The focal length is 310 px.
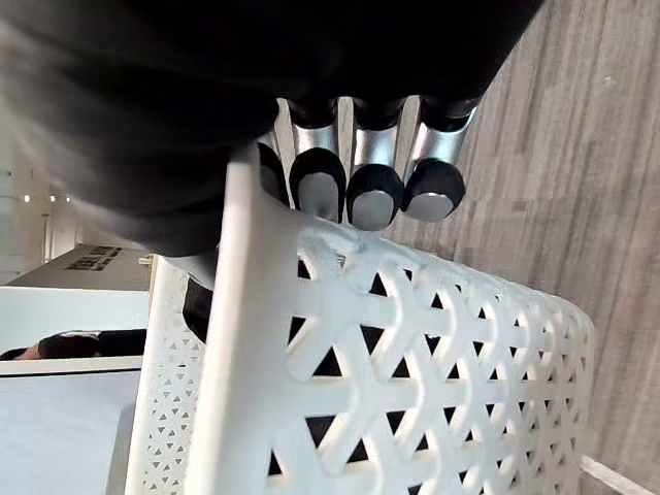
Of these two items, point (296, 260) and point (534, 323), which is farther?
point (534, 323)

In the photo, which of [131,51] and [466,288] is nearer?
[131,51]

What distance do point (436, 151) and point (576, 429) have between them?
0.164 m

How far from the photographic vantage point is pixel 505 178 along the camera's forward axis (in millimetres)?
762

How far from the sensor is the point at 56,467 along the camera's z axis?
2.968 feet

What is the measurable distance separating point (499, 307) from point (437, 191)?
2.03 inches

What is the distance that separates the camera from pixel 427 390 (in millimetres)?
89

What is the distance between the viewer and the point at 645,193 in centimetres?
52.7

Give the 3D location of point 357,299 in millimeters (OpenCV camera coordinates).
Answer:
(9, 10, 77)

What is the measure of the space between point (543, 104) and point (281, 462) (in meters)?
0.892

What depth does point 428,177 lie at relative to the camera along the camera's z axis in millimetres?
102

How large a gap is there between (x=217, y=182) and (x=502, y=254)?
831 millimetres

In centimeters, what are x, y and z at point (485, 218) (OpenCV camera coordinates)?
(42.0, -10.8, 80.3)

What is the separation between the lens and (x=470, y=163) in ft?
2.797

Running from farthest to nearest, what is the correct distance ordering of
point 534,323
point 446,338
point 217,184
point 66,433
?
point 66,433, point 534,323, point 446,338, point 217,184

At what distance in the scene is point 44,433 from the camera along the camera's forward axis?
87.8 cm

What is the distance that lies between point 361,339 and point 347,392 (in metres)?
0.012

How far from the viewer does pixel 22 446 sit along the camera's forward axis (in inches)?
33.29

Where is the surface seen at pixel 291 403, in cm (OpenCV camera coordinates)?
(-0.6, 2.9, 6.4)

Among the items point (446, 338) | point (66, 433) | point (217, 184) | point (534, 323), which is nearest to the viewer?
point (217, 184)

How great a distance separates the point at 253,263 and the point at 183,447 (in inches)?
8.57

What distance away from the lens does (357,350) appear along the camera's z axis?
2.96 inches

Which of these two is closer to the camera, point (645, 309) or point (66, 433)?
point (645, 309)
